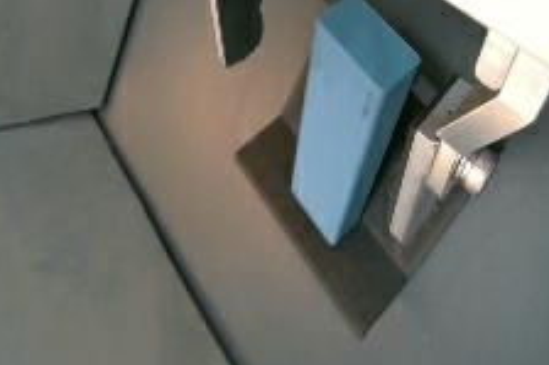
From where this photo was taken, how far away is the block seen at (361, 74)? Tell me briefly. Measured from the camera, the block seen at (361, 74) is 0.153 m away.
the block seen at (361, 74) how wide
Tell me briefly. Width-wise, the block seen at (361, 74) comes in at 0.043 m.
